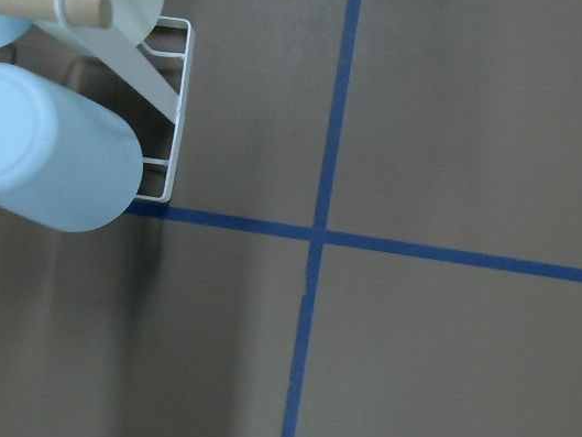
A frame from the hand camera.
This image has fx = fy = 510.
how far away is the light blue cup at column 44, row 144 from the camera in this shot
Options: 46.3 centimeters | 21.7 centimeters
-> 21.7 centimeters
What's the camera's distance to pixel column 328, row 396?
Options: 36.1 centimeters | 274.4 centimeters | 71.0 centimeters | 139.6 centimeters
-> 36.1 centimeters
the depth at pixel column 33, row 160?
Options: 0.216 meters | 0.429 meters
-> 0.216 meters
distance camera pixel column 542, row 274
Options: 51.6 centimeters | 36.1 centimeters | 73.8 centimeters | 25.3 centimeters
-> 36.1 centimeters
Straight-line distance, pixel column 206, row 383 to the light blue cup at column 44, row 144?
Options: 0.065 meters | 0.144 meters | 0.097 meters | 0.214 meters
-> 0.214 meters
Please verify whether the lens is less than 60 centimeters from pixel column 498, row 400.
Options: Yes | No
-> Yes
